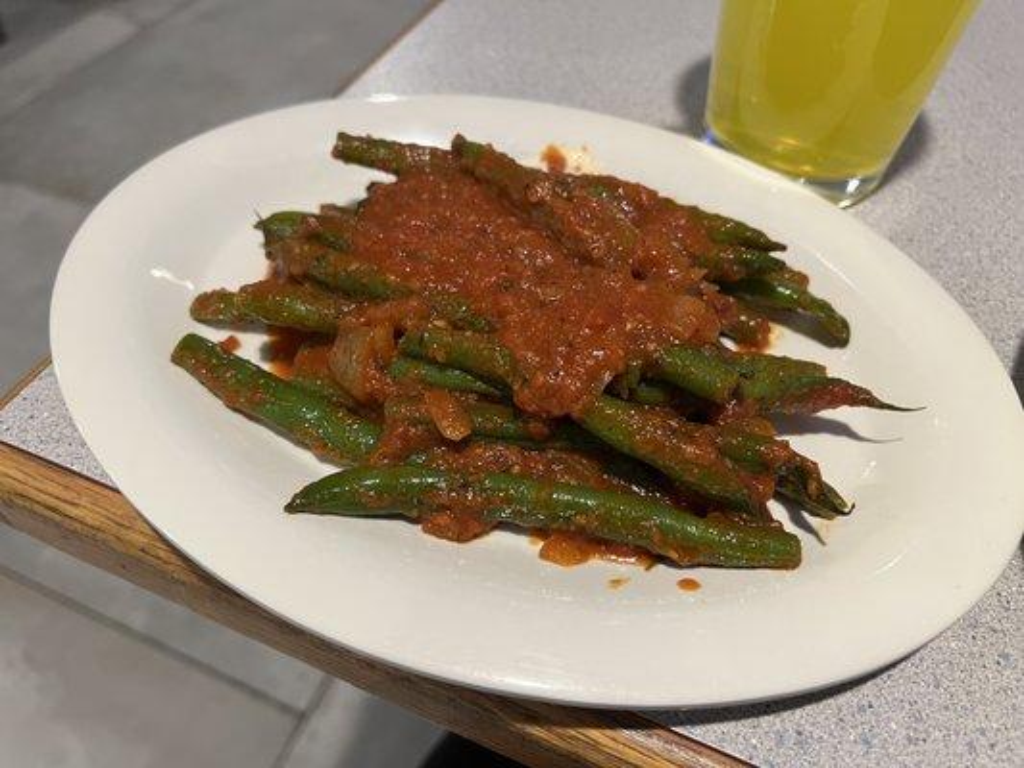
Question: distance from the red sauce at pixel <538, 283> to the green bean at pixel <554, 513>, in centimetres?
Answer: Around 6.2 cm.

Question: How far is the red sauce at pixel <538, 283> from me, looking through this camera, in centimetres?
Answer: Roughly 35.5 cm from the viewpoint.

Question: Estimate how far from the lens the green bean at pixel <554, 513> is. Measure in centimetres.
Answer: Close to 32.5 cm.

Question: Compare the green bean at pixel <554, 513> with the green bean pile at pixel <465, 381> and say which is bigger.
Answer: bigger is the green bean pile

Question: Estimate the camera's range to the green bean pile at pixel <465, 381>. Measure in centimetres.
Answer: Its depth is about 34.6 cm.

